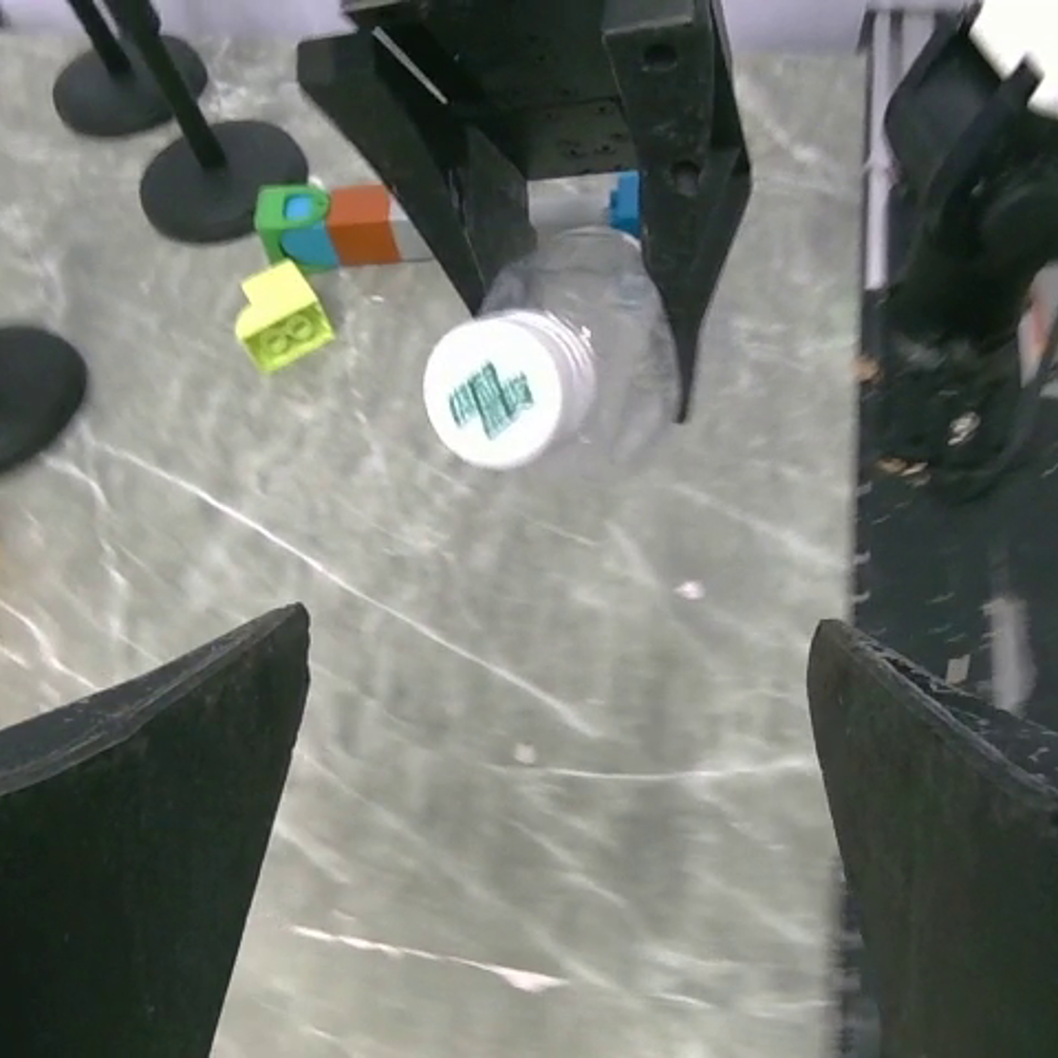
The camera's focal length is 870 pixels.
the white cap located at (510,375)_width: 0.03 m
the yellow-green block located at (283,325)_width: 0.05 m
farther object (the yellow-green block located at (283,325) | the white cap located at (510,375)): the yellow-green block
the bottle located at (558,380) distance to camera: 0.17 m
